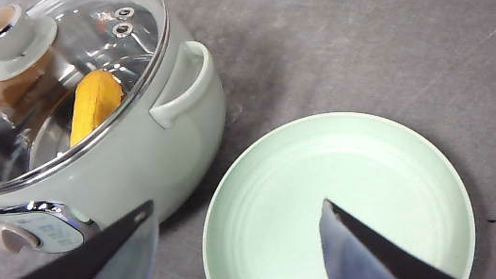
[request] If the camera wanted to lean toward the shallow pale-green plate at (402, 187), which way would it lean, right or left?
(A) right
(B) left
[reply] (A)
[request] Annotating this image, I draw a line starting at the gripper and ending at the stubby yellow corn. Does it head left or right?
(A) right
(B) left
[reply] (B)
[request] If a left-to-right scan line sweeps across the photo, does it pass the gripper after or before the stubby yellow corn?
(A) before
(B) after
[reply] (B)
